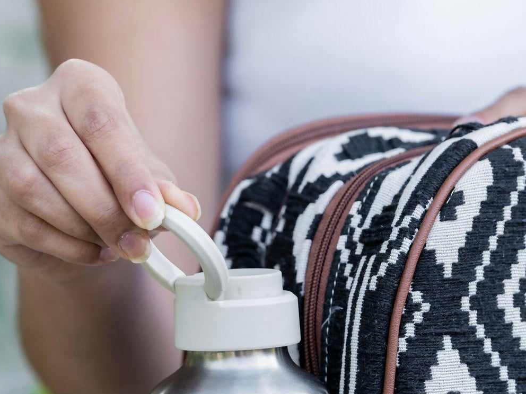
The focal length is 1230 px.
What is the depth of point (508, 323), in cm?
53.1
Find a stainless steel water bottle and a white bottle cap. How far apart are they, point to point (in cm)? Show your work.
Stainless steel water bottle: pixel (234, 392), depth ~ 48.6 cm
White bottle cap: pixel (224, 297), depth ~ 49.3 cm
Difference across the image ~ 3.8 cm
Depth difference = 49.3 - 48.6 = 0.7 cm
Total distance = sqrt(difference across the image**2 + depth difference**2) = sqrt(3.8**2 + 0.7**2) = 3.9 cm
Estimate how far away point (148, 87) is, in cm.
62.3
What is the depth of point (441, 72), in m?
0.64
